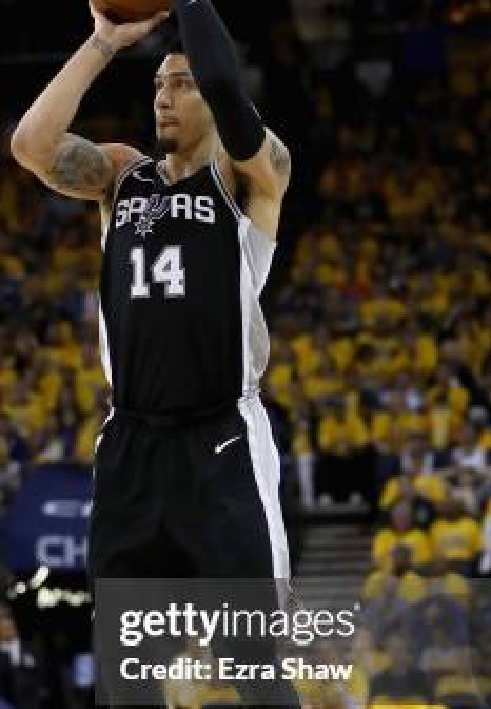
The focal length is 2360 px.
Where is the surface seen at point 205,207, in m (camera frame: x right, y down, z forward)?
(-0.11, -0.39, 6.33)

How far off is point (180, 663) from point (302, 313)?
16.1 metres

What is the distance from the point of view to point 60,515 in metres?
18.6

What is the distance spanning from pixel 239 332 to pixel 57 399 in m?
14.6

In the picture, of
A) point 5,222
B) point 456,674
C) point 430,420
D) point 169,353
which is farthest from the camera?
point 5,222

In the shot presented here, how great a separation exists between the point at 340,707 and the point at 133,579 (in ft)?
32.7

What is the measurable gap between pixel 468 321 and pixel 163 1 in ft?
53.2

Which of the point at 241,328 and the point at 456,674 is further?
the point at 456,674

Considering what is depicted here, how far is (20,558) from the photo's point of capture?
18.8m

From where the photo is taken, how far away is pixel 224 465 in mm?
6261

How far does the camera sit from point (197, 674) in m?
6.82

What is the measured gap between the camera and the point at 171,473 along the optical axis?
6.25m

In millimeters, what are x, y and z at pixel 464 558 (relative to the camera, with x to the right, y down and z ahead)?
(1589, 1475, 17110)

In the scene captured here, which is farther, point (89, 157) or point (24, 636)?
point (24, 636)

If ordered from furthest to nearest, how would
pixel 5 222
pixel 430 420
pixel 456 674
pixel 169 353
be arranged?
1. pixel 5 222
2. pixel 430 420
3. pixel 456 674
4. pixel 169 353

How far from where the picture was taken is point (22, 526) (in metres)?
18.8

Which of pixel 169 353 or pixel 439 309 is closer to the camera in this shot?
pixel 169 353

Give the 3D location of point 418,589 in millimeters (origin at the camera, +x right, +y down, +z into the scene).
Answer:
(1161, 1579, 15836)

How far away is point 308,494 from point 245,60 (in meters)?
6.39

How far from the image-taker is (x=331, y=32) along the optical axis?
2737 centimetres

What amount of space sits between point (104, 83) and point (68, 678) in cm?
1182

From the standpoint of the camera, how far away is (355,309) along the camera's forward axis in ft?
74.8

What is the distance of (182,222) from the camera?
6.31m
